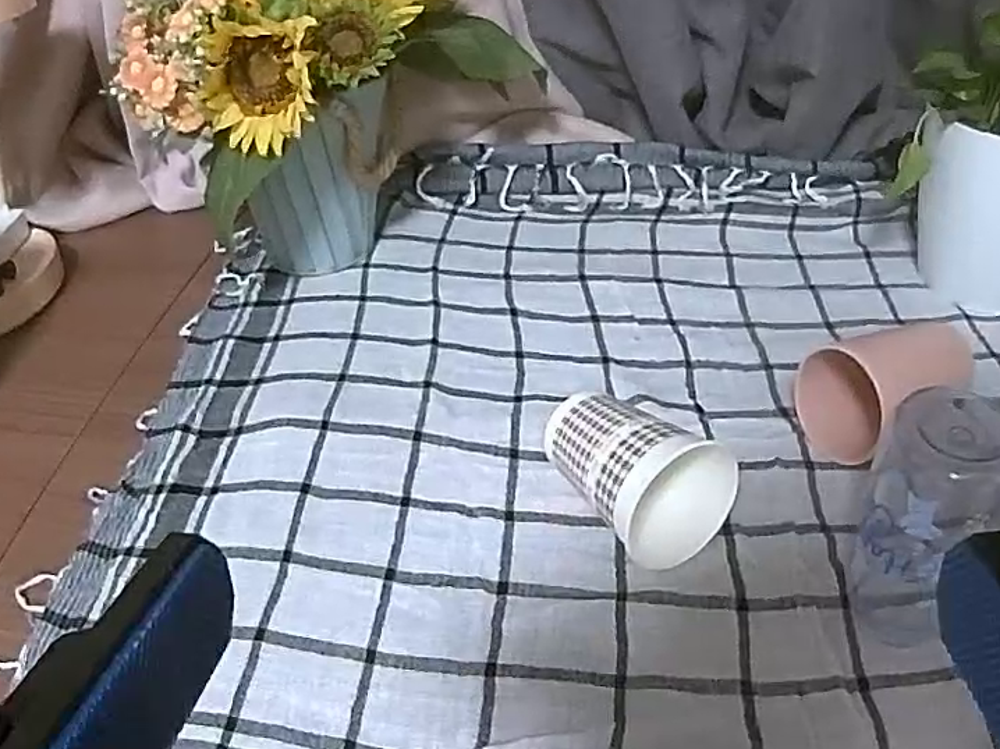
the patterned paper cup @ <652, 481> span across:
6 cm
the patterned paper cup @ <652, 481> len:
10 cm
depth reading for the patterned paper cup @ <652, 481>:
40 cm
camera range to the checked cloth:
35 cm
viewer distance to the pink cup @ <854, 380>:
51 cm
